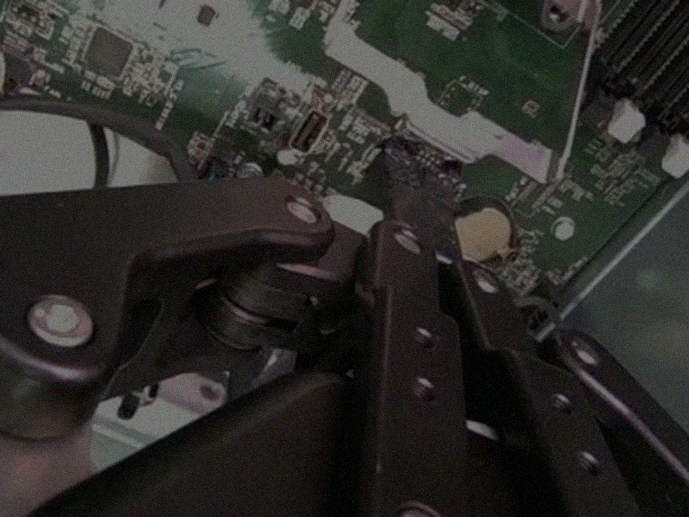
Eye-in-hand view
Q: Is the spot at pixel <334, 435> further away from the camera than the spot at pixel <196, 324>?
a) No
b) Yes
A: a
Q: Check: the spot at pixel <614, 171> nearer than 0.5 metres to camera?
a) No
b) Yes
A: b
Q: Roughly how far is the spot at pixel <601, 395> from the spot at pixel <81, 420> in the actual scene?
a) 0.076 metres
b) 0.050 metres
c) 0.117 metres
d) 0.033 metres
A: a
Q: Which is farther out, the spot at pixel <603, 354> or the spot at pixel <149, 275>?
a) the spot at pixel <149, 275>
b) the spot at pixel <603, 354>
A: b
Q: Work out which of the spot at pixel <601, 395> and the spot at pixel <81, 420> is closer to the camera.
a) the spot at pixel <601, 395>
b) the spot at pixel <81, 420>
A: b
